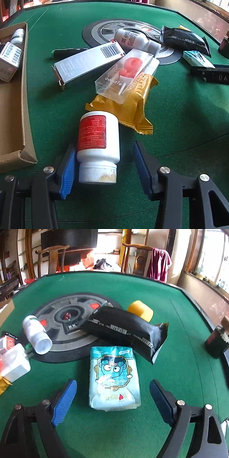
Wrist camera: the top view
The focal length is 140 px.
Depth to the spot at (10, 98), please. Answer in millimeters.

The spot at (10, 98) lies at roughly 139 millimeters from the camera.

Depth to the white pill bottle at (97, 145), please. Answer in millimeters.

The white pill bottle at (97, 145) lies at roughly 97 millimeters from the camera.

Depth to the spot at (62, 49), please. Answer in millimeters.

The spot at (62, 49) lies at roughly 190 millimeters from the camera.

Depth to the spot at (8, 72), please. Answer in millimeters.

The spot at (8, 72) lies at roughly 138 millimeters from the camera.

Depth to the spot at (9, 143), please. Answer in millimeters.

The spot at (9, 143) lies at roughly 110 millimeters from the camera.

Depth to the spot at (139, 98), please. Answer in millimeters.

The spot at (139, 98) lies at roughly 129 millimeters from the camera.

